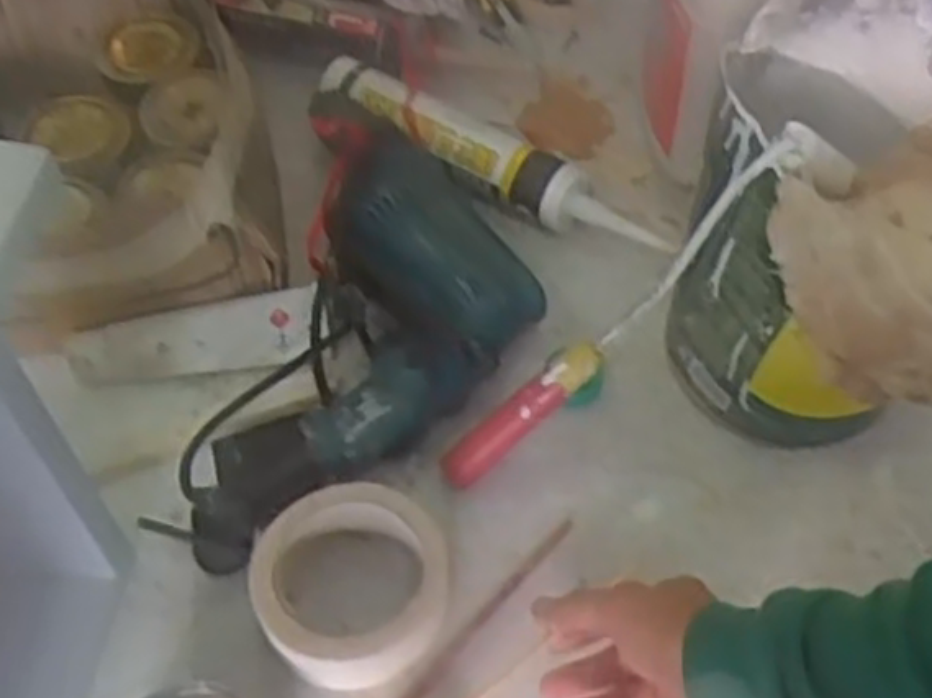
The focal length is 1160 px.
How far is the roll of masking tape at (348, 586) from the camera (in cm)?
65.4
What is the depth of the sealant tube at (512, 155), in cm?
84.2
